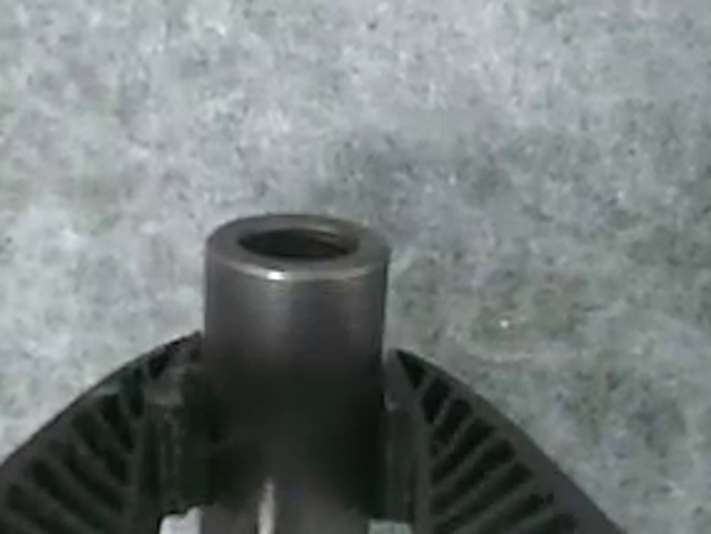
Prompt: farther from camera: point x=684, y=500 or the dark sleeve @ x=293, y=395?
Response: point x=684, y=500

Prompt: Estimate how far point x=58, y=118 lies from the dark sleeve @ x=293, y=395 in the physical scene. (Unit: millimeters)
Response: 51

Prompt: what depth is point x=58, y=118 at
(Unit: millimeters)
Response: 142

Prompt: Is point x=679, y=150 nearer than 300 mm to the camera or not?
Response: Yes.

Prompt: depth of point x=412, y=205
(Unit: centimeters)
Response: 14.4

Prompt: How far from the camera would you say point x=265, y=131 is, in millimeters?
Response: 143

